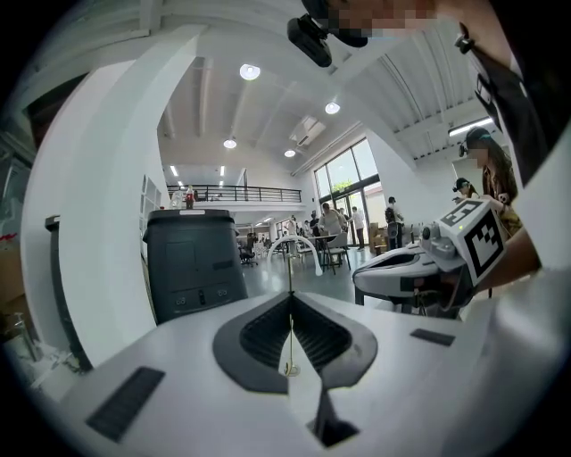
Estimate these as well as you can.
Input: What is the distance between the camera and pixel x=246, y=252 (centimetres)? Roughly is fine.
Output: 412cm
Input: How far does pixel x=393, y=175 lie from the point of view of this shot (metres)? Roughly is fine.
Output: 3.37m
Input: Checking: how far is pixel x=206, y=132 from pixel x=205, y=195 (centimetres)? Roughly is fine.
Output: 261cm
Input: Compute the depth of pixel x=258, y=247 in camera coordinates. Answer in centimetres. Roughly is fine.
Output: 572cm
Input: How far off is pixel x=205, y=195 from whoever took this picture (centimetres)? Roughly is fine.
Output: 502cm
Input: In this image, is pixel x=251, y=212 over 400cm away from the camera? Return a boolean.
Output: true
